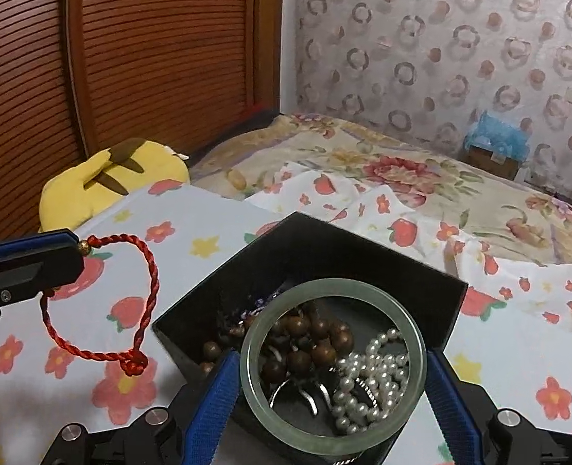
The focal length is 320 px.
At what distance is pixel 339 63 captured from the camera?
1.855 meters

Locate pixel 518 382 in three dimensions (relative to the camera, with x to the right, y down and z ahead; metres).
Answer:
(0.155, 0.098, 0.153)

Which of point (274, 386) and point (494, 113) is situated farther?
point (494, 113)

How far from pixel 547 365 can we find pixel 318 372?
175 mm

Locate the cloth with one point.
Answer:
(51,431)

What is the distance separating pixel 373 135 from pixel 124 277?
47.59 inches

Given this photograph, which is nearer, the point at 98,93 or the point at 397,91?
the point at 98,93

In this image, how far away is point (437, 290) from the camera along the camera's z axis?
17.0 centimetres

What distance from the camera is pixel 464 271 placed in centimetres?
53.8

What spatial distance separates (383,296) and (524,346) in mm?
158

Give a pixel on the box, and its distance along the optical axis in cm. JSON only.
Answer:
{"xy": [282, 246], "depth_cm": 22.0}

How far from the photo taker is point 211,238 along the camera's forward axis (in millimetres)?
300

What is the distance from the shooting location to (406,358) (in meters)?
0.174

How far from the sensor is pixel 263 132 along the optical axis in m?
1.156

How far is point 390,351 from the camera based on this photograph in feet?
0.606

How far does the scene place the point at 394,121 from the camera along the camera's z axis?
1.866 meters

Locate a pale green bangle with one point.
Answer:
(252, 380)

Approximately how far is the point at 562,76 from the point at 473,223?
1.313m

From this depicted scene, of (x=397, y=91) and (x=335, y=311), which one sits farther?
(x=397, y=91)

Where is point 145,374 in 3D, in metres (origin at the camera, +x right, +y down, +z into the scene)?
(-0.099, 0.092, 0.186)
